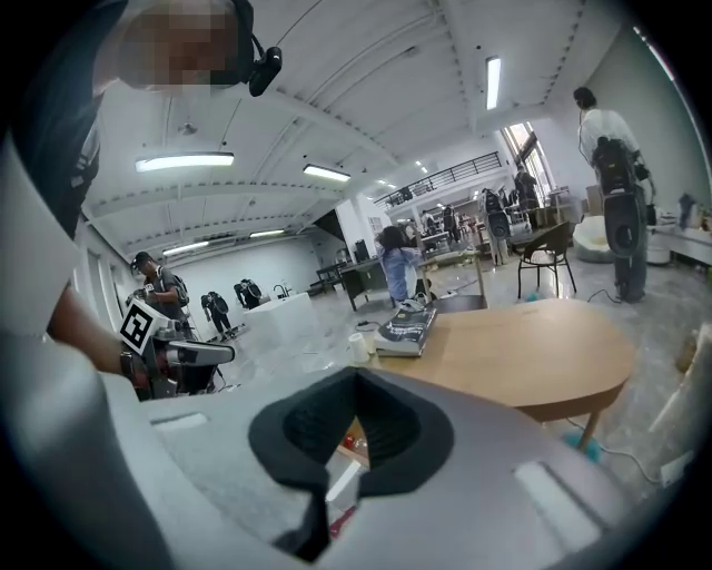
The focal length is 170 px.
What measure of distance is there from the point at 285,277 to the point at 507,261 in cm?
528.3

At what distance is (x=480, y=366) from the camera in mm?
384

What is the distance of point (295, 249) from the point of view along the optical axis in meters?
4.819

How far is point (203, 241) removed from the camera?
346.4cm

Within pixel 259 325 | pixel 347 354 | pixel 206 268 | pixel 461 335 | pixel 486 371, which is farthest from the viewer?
pixel 206 268

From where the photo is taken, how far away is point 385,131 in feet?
8.041

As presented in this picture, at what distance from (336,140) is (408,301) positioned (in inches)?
114.80

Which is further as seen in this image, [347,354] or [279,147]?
[279,147]

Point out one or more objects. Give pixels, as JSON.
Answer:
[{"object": "table", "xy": [535, 350]}]

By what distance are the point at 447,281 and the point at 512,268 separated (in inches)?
42.45

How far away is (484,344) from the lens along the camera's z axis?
0.456 meters

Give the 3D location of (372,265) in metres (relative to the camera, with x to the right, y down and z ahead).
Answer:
(0.232, -0.281, 2.499)

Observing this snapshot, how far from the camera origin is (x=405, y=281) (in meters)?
1.787

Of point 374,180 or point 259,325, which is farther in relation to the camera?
point 374,180

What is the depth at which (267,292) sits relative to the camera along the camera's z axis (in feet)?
14.657

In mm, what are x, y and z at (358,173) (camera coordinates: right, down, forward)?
(54, -2864, 3866)

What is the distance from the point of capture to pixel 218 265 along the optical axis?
398.6cm

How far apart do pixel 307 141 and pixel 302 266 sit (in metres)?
3.310
